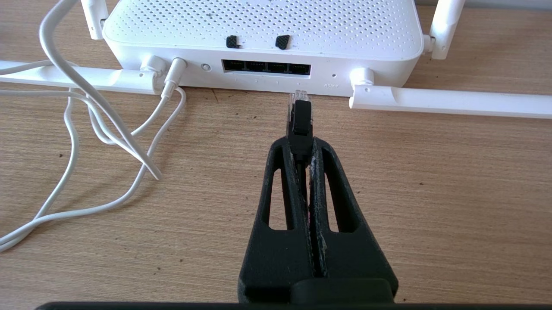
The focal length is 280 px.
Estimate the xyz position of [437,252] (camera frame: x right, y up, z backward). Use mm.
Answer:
(82, -48, -141)

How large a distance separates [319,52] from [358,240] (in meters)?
0.12

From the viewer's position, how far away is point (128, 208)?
154 millimetres

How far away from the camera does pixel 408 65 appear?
165 millimetres

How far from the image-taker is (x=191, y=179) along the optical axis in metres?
0.16

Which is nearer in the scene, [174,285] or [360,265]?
[360,265]

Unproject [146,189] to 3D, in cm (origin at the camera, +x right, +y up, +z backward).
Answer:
(-7.3, -1.8, -15.9)

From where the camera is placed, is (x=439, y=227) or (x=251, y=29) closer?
(x=439, y=227)

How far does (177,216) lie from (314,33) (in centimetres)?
13.2

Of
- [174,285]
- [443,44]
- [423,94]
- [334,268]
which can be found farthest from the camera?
[443,44]

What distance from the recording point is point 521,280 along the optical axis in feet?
0.44

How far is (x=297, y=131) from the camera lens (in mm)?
123

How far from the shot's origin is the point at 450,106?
15.5 cm

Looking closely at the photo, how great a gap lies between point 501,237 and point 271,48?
0.16 metres

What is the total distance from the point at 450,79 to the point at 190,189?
191 mm

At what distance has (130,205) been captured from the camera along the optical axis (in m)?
0.15

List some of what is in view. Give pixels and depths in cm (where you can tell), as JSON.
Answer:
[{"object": "ethernet cable", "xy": [299, 118]}, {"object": "router", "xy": [263, 47], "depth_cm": 16.4}]

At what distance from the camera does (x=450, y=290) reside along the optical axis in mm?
132
